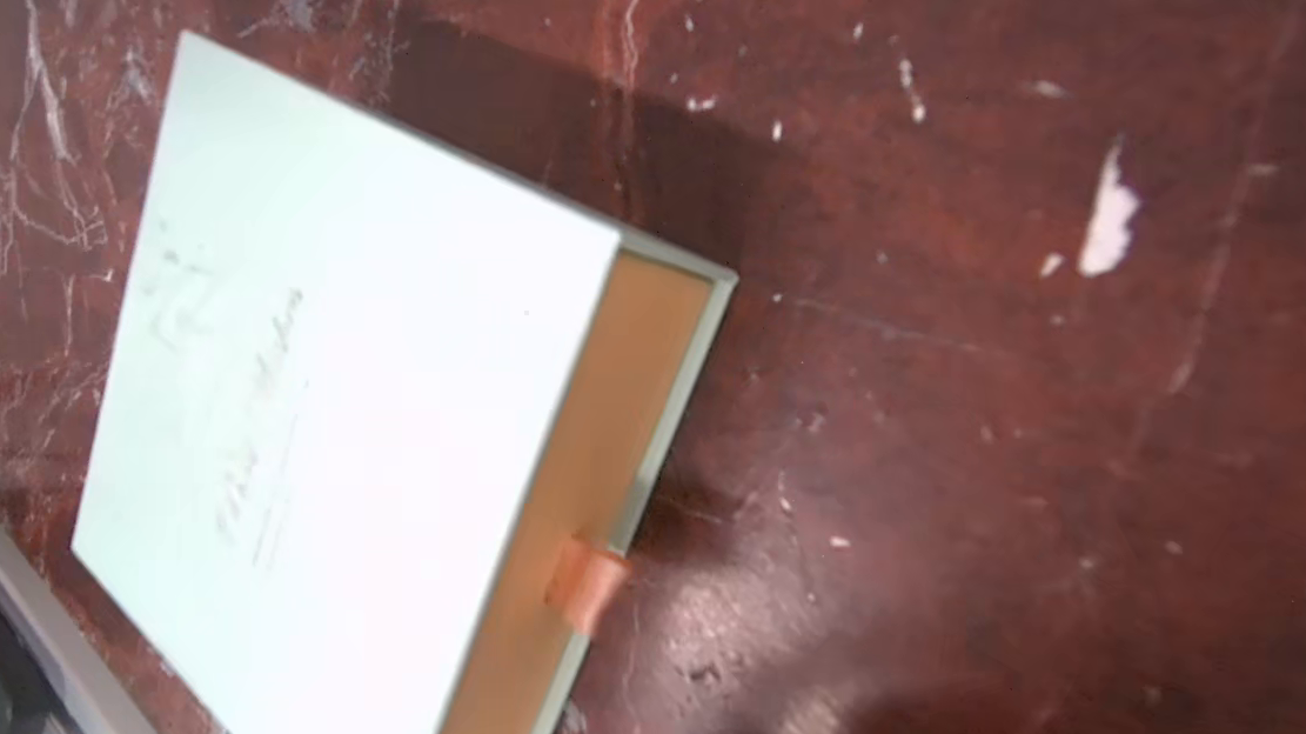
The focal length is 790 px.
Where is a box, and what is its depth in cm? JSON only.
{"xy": [412, 352], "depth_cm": 10.4}
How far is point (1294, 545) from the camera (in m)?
0.086
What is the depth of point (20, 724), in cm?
22.9
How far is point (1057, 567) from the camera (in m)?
0.097
